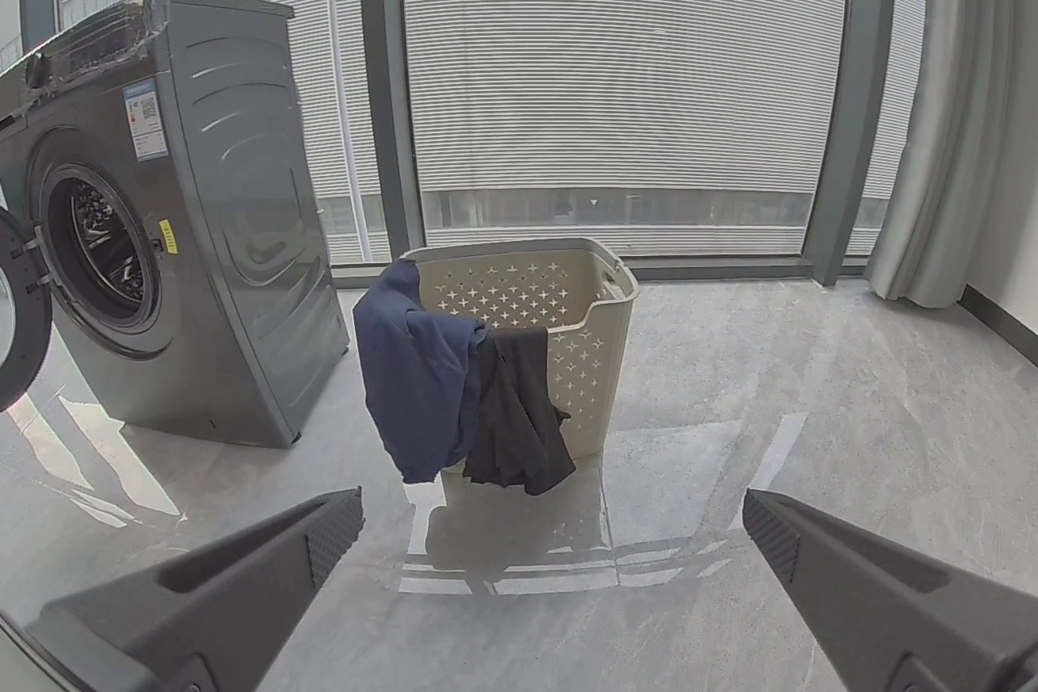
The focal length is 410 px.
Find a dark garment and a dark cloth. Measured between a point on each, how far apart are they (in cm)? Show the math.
Dark garment: at (517, 446), depth: about 57.0 cm
Dark cloth: at (417, 353), depth: about 50.7 cm
Gap in the image plane: about 19.1 cm
Depth gap = 57.0 - 50.7 = 6.3 cm
Straight-line distance = sqrt(gap in the image plane^2 + depth gap^2) = sqrt(19.1^2 + 6.3^2) = 20.1 cm
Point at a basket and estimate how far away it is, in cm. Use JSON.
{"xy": [565, 285], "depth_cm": 81.9}
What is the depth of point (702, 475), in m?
0.699
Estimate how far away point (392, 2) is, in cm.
92.8
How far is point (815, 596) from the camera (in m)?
0.065
